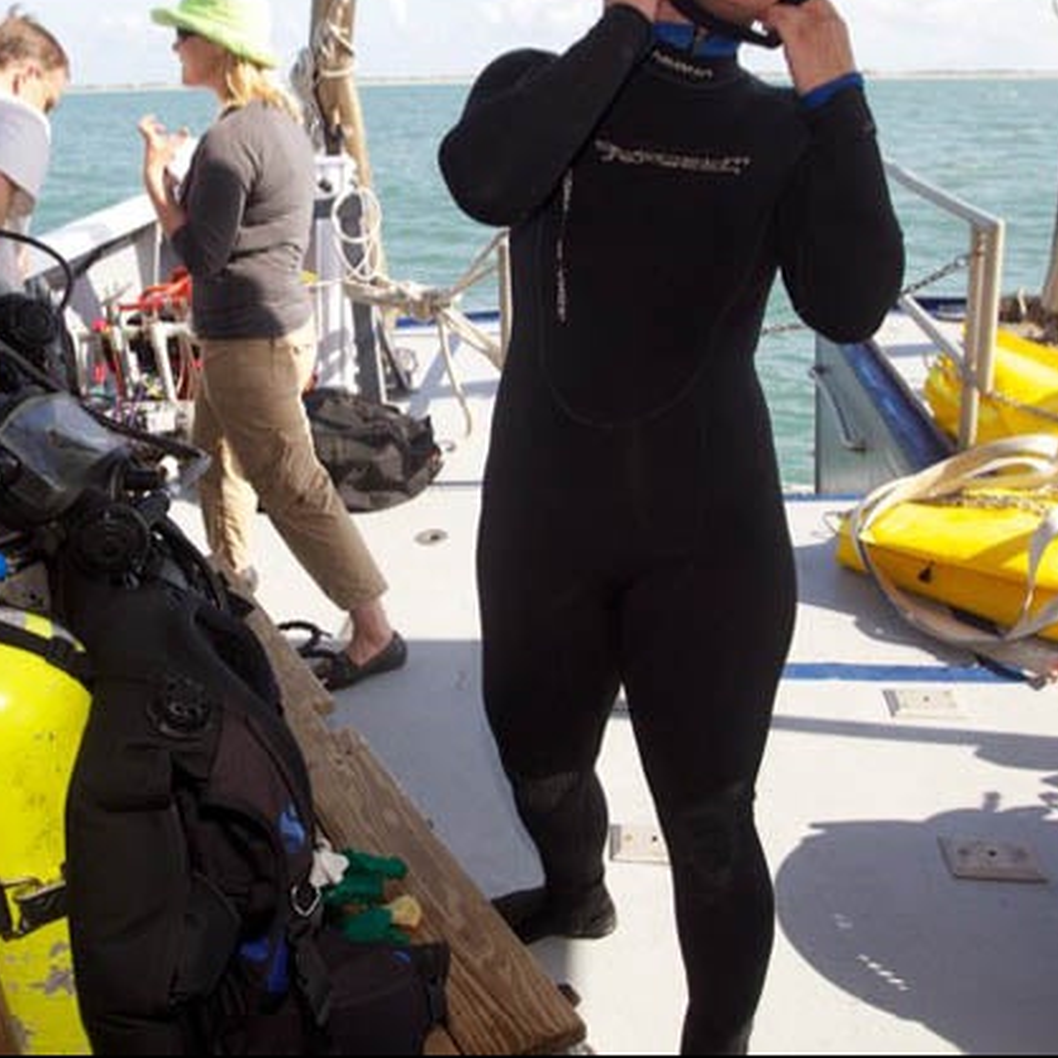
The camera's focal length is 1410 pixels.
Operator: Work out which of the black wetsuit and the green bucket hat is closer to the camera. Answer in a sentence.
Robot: Of the black wetsuit and the green bucket hat, the lower depth value goes to the black wetsuit.
